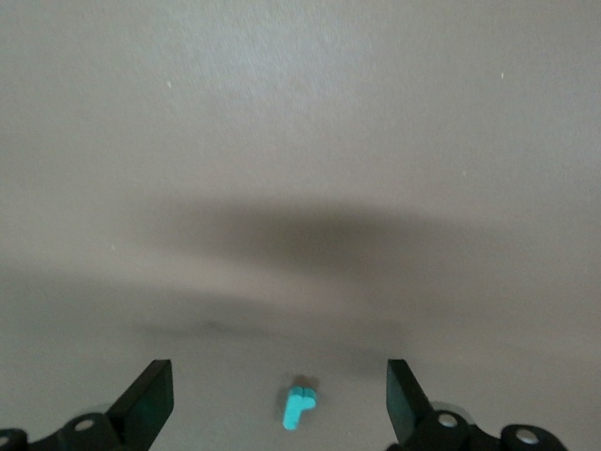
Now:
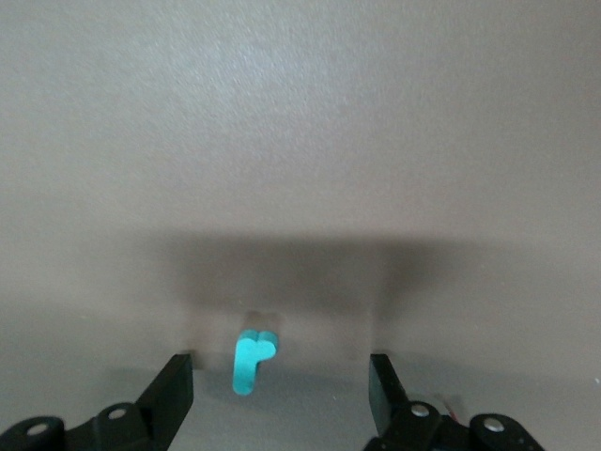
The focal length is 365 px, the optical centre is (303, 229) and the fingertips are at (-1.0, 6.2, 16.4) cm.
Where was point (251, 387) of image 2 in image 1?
[296, 425]
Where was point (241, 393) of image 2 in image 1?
[288, 428]
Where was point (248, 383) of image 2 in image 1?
[294, 422]
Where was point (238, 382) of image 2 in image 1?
[287, 421]
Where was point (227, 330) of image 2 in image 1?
[280, 386]
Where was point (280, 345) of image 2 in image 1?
[318, 399]
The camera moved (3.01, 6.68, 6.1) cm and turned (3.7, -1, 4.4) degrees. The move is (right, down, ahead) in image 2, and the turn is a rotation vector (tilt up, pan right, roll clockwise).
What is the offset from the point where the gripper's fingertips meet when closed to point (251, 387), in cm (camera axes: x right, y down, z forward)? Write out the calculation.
Match in image 1: (296, 425)
Lens distortion: small
Without the rotation = (296, 425) rotated by (-3.7, 1, -4.4) degrees = (319, 456)
Disparity in y = 456 − 387 = 69 px
Pixels from centre = 456 − 229 = 227 px
Depth = (focal length × move down − pixels from centre × move ahead) ÷ disparity = (365 × 6.68 − 227 × 6.1) ÷ 69 = (2438.2 − 1384.7) ÷ 69 = 1053.5 ÷ 69 = 15.3 cm
Right of the camera = (x − centre x) × depth ÷ focal length = (251 − 303) × 15.3 ÷ 365 = -2.2 cm
Down from the camera = (y − centre y) × depth ÷ focal length = (387 − 229) × 15.3 ÷ 365 = 6.6 cm
From the fingertips = (right, down, depth) − fingertips = (-2.2, 6.6, 15.3) − (-1.0, 6.2, 16.4) = (-1.2, 0.4, -1.1) cm
Between the fingers? yes
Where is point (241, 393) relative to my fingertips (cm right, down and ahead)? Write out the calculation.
Match in image 1: (288, 428)
Lens distortion: small
Without the rotation = (288, 428) rotated by (-3.7, 1, -4.4) degrees = (311, 460)
Disparity in x = 311 − 241 = 70 px
Pixels from centre = 311 − 303 = 8 px
Depth = (focal length × move right − pixels from centre × move ahead) ÷ disparity = (365 × 3.01 − 8 × 6.1) ÷ 70 = (1098.65 − 48.8) ÷ 70 = 1049.85 ÷ 70 = 15.0 cm
Right of the camera = (x − centre x) × depth ÷ focal length = (241 − 303) × 15.0 ÷ 365 = -2.5 cm
Down from the camera = (y − centre y) × depth ÷ focal length = (393 − 229) × 15.0 ÷ 365 = 6.7 cm
From the fingertips = (right, down, depth) − fingertips = (-2.5, 6.7, 15.0) − (-1.0, 6.2, 16.4) = (-1.5, 0.5, -1.4) cm
Between the fingers? yes
